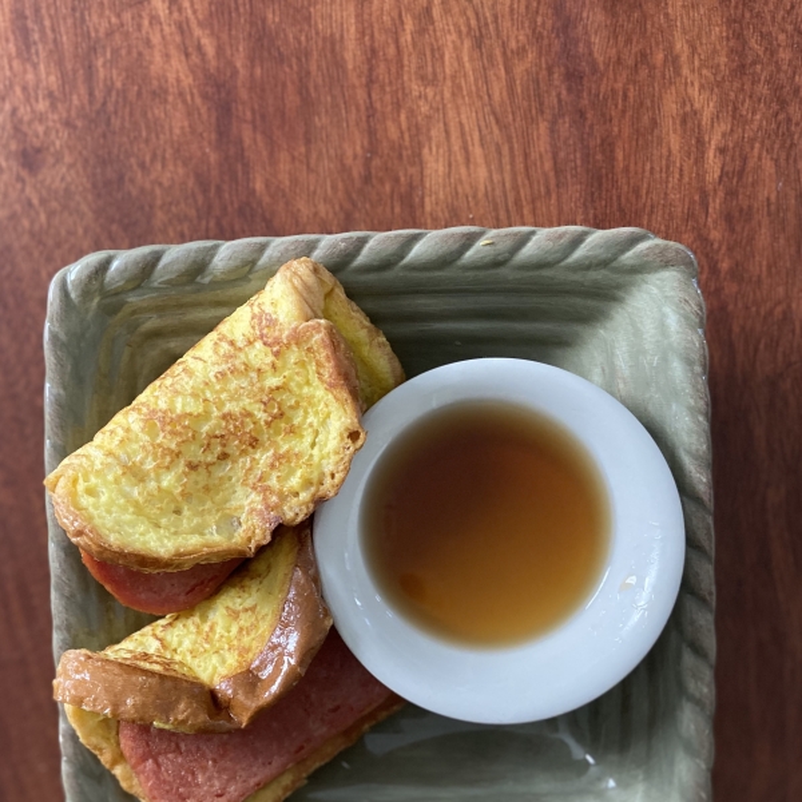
Query: I'm curious how long the folded sandwich located at <227, 443> is. Use millimetres.
Result: 94 mm
Query: Looking at the folded sandwich located at <227, 443>, how wide is it, in millimetres?
Result: 50 mm
Query: Planning a pinch grasp on the white ceramic dish located at <570, 642>: how wide is it, in millimetres?
Result: 94 mm
Query: If I drew a straight line from the pink meat slice located at <159, 584> to the white ceramic dish located at <570, 642>, how long would it be, in millimetres?
Result: 108 mm
Query: How far off is the folded sandwich located at <227, 443> from whoever took this picture, in millimetres?
Result: 279 mm
